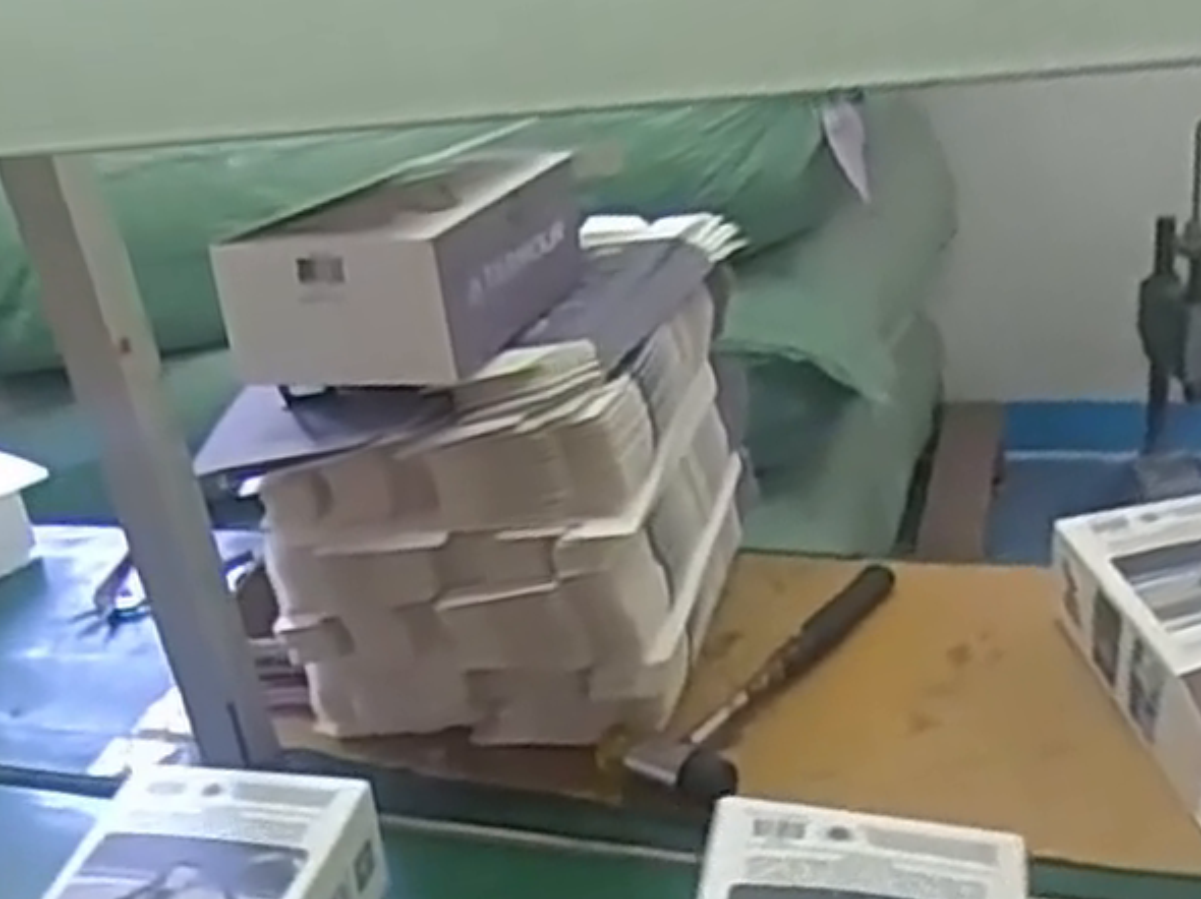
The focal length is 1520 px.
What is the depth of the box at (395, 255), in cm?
94.0
